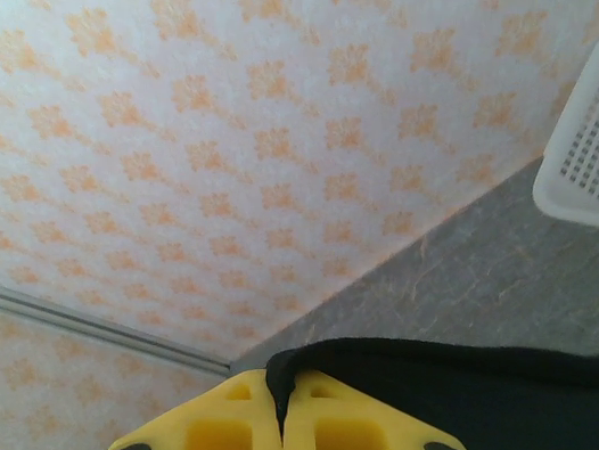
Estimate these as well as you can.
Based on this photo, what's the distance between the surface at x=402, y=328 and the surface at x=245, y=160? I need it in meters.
Approximately 0.333 m

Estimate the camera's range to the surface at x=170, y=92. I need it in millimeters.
Approximately 526 mm

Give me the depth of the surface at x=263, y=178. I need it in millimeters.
Approximately 630 mm

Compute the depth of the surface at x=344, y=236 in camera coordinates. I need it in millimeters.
Approximately 726 mm

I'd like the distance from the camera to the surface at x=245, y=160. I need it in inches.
Approximately 23.9 in

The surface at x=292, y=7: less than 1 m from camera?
Yes

